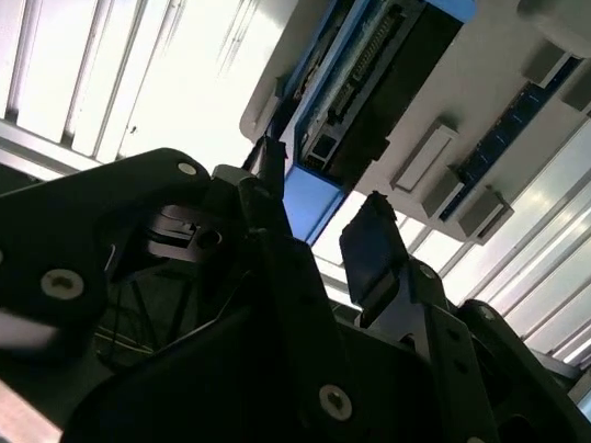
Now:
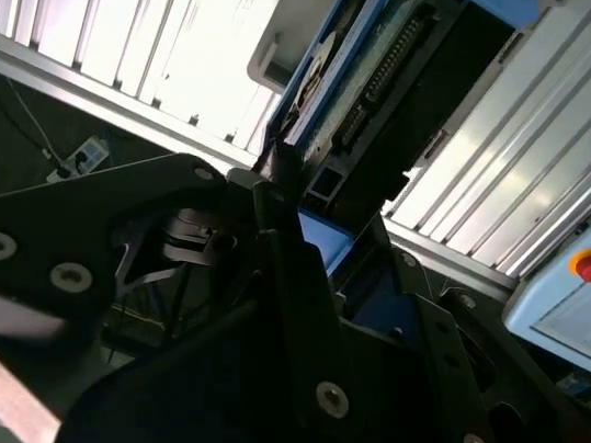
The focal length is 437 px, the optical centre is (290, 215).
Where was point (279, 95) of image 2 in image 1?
hidden
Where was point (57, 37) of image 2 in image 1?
out of view
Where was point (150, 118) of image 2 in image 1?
hidden
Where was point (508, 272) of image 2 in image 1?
[566, 360]
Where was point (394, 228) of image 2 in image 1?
hidden
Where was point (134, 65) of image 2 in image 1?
[88, 116]
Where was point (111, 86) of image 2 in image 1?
[59, 142]
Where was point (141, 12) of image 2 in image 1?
[95, 45]
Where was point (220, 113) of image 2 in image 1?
hidden
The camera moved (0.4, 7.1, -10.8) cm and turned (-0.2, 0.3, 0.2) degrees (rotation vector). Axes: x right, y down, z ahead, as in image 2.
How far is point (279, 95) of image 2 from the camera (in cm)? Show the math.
In image 1: hidden, so can't triangulate
Depth by eye ≈ 43.3 cm
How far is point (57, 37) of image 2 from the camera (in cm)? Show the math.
In image 1: out of view, so can't triangulate
Depth by eye ≈ 40.1 cm
